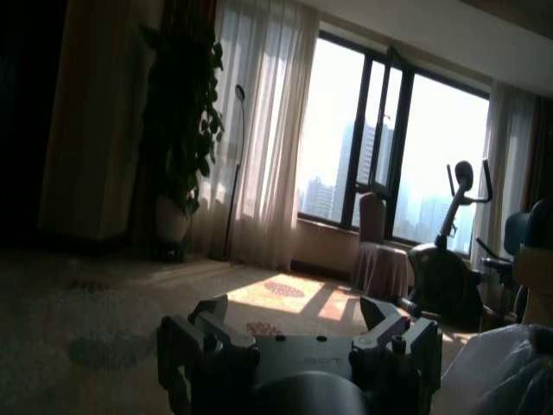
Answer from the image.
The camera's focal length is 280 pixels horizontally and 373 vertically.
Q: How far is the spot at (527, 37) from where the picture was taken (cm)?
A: 275 centimeters
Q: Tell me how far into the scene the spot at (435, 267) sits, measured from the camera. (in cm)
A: 283 centimeters
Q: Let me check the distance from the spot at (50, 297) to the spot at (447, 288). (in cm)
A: 320 centimeters
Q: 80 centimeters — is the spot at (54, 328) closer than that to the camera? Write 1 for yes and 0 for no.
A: 0
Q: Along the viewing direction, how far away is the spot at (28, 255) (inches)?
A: 71 inches
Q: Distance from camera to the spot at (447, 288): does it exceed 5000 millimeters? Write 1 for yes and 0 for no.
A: 0
